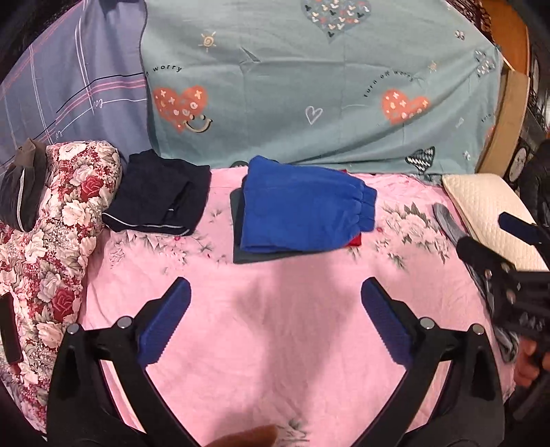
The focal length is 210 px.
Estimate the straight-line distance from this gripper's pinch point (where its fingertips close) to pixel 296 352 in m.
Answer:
0.228

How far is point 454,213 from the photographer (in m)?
0.519

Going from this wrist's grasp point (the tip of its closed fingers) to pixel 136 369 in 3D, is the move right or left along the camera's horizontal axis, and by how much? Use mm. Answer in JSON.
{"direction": "left", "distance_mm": 43}

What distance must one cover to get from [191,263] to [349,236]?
0.998 ft

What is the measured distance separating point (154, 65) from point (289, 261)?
0.541 m

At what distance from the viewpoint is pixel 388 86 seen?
40.7cm

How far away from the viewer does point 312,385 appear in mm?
240

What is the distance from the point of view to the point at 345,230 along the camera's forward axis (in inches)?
14.91

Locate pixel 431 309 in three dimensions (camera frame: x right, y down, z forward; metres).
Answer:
(0.314, 0.181, 0.311)

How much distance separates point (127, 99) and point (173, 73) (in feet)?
0.472

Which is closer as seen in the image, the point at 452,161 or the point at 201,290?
the point at 201,290

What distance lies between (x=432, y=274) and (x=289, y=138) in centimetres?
48.3

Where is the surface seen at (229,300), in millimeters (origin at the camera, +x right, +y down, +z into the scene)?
(-78, 137, 339)

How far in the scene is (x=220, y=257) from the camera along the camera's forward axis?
1.302 feet

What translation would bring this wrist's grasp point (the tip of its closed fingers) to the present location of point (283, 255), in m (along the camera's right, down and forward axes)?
(0.017, 0.033, 0.271)

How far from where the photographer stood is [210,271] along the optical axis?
37.4cm

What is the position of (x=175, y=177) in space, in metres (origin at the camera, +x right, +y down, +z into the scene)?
(-0.235, -0.099, 0.458)

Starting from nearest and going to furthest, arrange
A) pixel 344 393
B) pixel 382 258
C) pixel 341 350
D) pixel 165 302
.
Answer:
pixel 165 302
pixel 344 393
pixel 341 350
pixel 382 258

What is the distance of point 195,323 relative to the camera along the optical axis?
30.4 cm

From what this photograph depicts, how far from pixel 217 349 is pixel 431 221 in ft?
1.961

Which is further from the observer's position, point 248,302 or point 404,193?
point 404,193

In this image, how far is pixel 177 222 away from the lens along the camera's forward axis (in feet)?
1.377

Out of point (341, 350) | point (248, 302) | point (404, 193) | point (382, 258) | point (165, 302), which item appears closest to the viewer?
point (165, 302)

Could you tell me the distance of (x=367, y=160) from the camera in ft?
1.831

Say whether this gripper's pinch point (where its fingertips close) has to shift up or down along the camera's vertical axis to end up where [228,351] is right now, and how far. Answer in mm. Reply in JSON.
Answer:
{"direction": "down", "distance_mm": 168}

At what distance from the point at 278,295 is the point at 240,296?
0.216 feet
